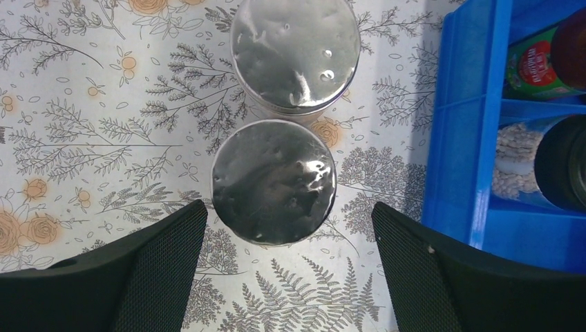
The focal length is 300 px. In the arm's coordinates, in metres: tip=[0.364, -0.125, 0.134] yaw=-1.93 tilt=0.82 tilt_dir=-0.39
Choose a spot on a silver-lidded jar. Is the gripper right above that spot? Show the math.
Silver-lidded jar: pixel (294, 36)
Spot straight below the gripper: (290, 206)
Gap right in the image ~ 0.002 m
Gap up in the image ~ 0.075 m
Image right, in the arm's axes = (cos(yaw), sin(yaw)) = (cos(-1.93), sin(-1.93)) = (-0.352, -0.936)
Image up, in the arm's axes = (-sin(yaw), cos(yaw)) = (0.936, -0.352)
Move = gap right * image right + gap up * image up = 0.002 * (-0.352, -0.936) + 0.075 * (0.936, -0.352) = (0.069, -0.028) m
New position = tip + move = (0.364, -0.125) + (0.069, -0.028) = (0.433, -0.153) m
Length of the move = sqrt(0.069**2 + (-0.028)**2) = 0.074 m
Lined up (within 0.02 m)? 0.074 >= 0.02, so no
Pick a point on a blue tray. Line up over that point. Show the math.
Blue tray: pixel (531, 235)
Spot straight below the gripper: (290, 206)
Gap right in the image ~ 0.233 m
Gap up in the image ~ -0.052 m
Image right, in the arm's axes = (cos(yaw), sin(yaw)) = (cos(-1.93), sin(-1.93)) = (-0.352, -0.936)
Image up, in the arm's axes = (-sin(yaw), cos(yaw)) = (0.936, -0.352)
Move = gap right * image right + gap up * image up = 0.233 * (-0.352, -0.936) + (-0.052) * (0.936, -0.352) = (-0.131, -0.200) m
New position = tip + move = (0.364, -0.125) + (-0.131, -0.200) = (0.233, -0.325) m
Length of the move = sqrt((-0.131)**2 + (-0.200)**2) = 0.239 m
Already lined up (within 0.02 m)? 0.239 >= 0.02, so no
